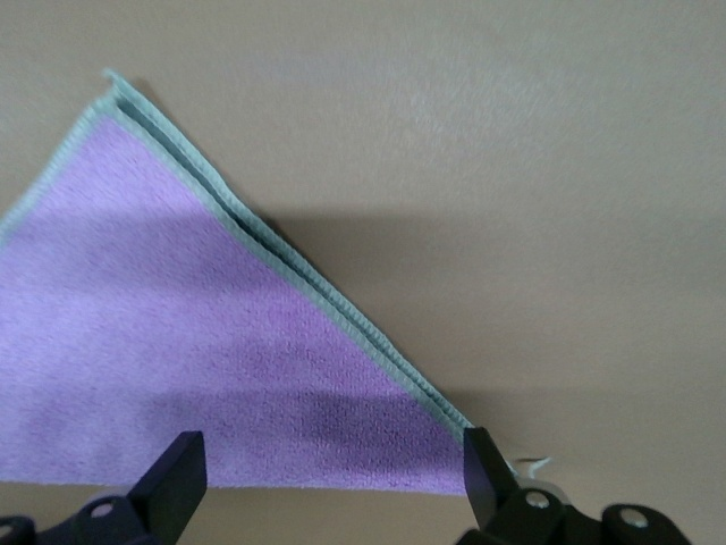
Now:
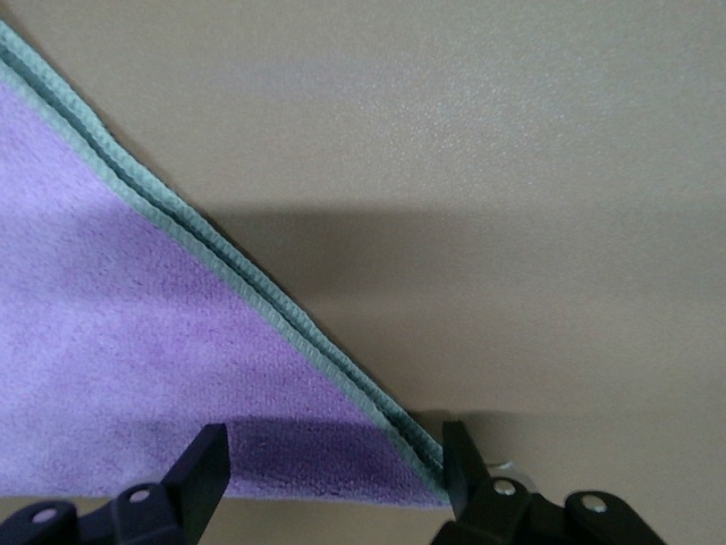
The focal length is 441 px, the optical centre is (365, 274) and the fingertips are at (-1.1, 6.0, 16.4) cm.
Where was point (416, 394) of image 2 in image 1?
[447, 375]
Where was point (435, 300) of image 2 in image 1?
[455, 292]
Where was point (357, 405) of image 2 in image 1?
[400, 385]
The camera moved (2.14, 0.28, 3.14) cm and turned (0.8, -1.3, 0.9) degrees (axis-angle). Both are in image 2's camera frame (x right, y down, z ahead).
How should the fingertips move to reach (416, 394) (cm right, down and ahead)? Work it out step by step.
In image 1: (447, 375)
Lens distortion: small
Without the rotation = (447, 375) rotated by (-0.8, 1.3, -0.9) degrees = (459, 381)
Disparity in x = 459 - 416 = 43 px
Pixels from centre = 459 - 365 = 94 px
Depth = (focal length * move right - pixels from centre * move ahead) / disparity = (441 * 2.14 - 94 * 3.14) / 43 = (943.74 - 295.16) / 43 = 648.58 / 43 = 15.1 cm
Right of the camera = (x - centre x) * depth / focal length = (416 - 365) * 15.1 / 441 = 1.7 cm
Down from the camera = (y - centre y) * depth / focal length = (394 - 274) * 15.1 / 441 = 4.1 cm
From the fingertips = (right, down, depth) - fingertips = (1.7, 4.1, 15.1) - (-1.1, 6.0, 16.4) = (2.8, -1.9, -1.3) cm
Would the fingertips close on that exact spot? no
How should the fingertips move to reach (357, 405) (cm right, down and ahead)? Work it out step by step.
In image 1: (400, 385)
Lens distortion: small
Without the rotation = (400, 385) rotated by (-0.8, 1.3, -0.9) degrees = (412, 391)
Disparity in x = 412 - 357 = 55 px
Pixels from centre = 412 - 365 = 47 px
Depth = (focal length * move right - pixels from centre * move ahead) / disparity = (441 * 2.14 - 47 * 3.14) / 55 = (943.74 - 147.58) / 55 = 796.16 / 55 = 14.5 cm
Right of the camera = (x - centre x) * depth / focal length = (357 - 365) * 14.5 / 441 = -0.3 cm
Down from the camera = (y - centre y) * depth / focal length = (405 - 274) * 14.5 / 441 = 4.3 cm
From the fingertips = (right, down, depth) - fingertips = (-0.3, 4.3, 14.5) - (-1.1, 6.0, 16.4) = (0.8, -1.7, -1.9) cm
Would the fingertips close on that exact spot? no
